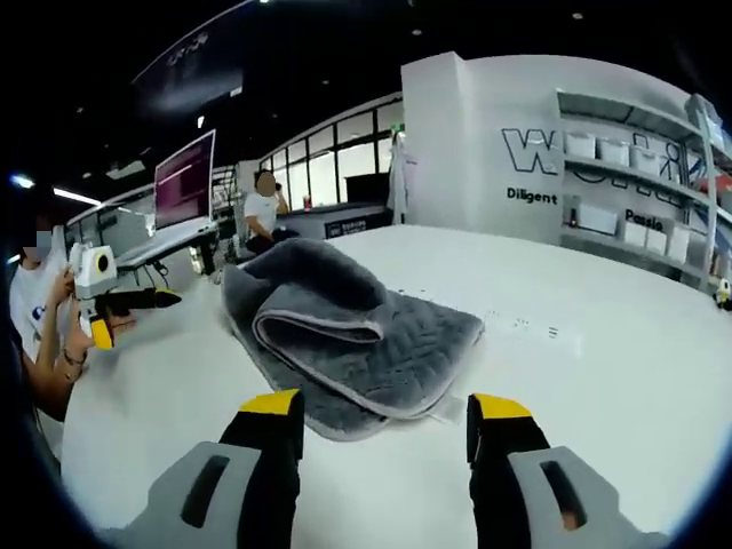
* **depth margin the large screen at (183, 177) over the towel at (355, 326):** 0.23m
* **depth margin the point at (378, 153) over the seated person at (263, 212):** 1.06m
* **depth margin the point at (382, 125) over the point at (359, 209):** 0.71m
